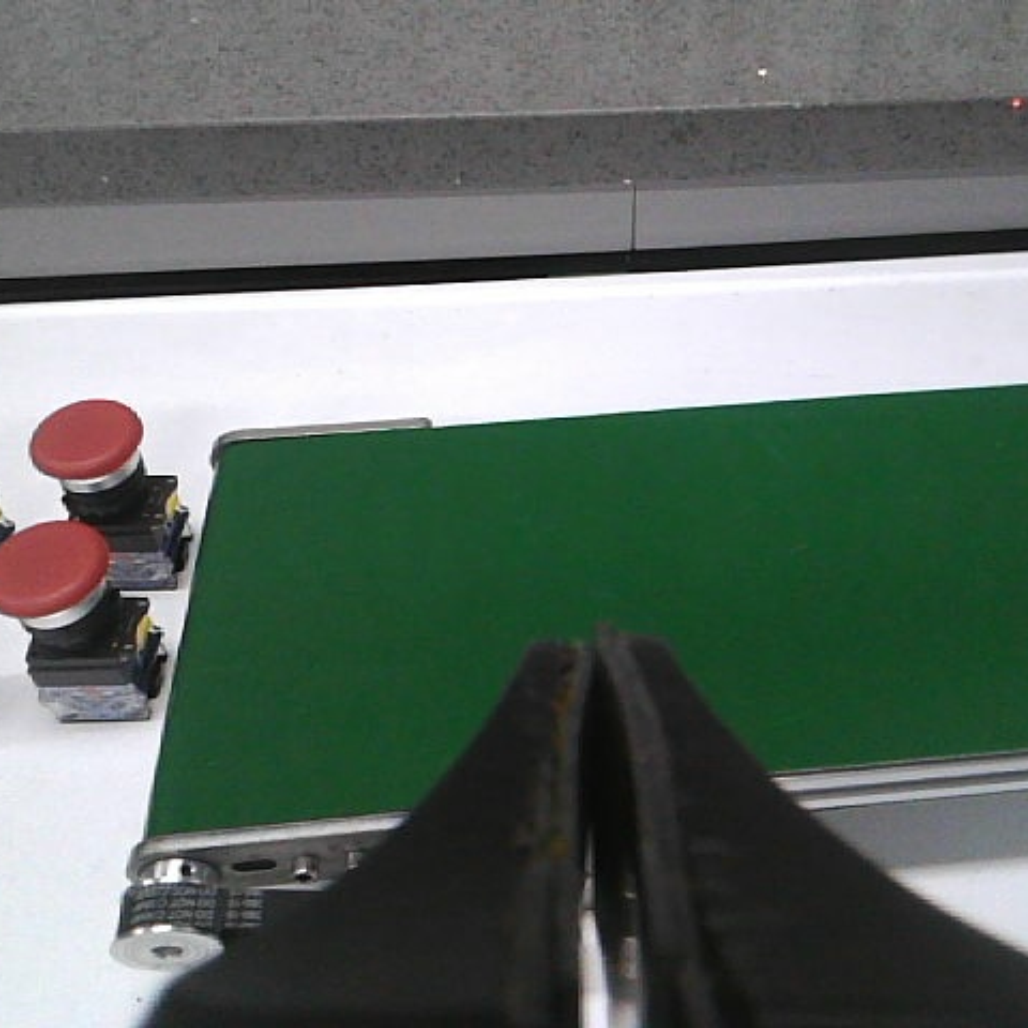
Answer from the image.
**If one arm comes in from the left edge of the photo and another from the right, which arm is nearer to the red button @ (93, 437), right or left?**
Left

**Drag the red button @ (93, 437) horizontally toward the nearest side edge of the frame. Which of its sides is at the front, left or right?**
Left

